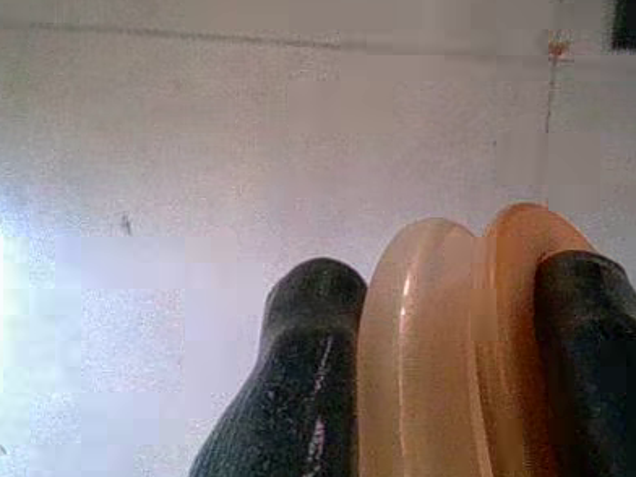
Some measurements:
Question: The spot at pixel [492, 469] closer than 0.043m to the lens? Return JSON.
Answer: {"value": false}

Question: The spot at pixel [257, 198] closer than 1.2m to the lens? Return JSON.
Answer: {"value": true}

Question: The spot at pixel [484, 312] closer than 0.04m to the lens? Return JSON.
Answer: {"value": false}

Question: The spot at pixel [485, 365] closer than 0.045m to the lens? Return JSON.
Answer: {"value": false}

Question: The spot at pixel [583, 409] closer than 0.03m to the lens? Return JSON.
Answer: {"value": false}

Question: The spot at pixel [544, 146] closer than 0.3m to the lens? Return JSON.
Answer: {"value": false}

